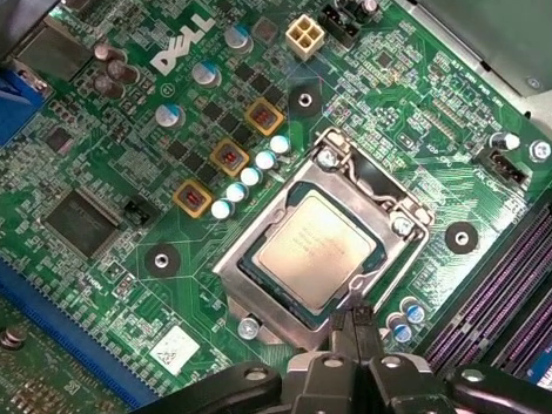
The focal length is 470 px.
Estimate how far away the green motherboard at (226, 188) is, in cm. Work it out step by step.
Actual span ≈ 15.9 cm
Opposite edges: (93, 337), (394, 1)
Apparent span = sqrt((394 - 93)^2 + (337 - 1)^2) = 451 px
Distance from the camera = focal length * actual span / apparent span = 470 * 15.9 / 451 = 16.6 cm
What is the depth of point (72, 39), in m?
0.15
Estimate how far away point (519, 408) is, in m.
0.09
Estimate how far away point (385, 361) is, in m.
0.11
